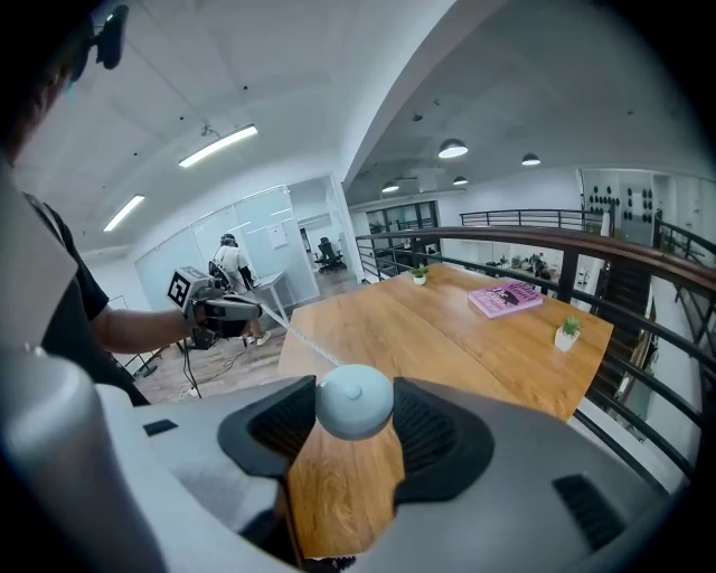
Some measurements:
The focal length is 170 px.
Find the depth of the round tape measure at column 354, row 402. 92 millimeters
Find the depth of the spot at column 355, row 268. 3571 millimeters
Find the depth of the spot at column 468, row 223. 6378 millimeters
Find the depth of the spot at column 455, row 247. 6324 millimeters
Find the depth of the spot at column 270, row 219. 2862 millimeters
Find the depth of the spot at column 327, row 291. 3728 millimeters
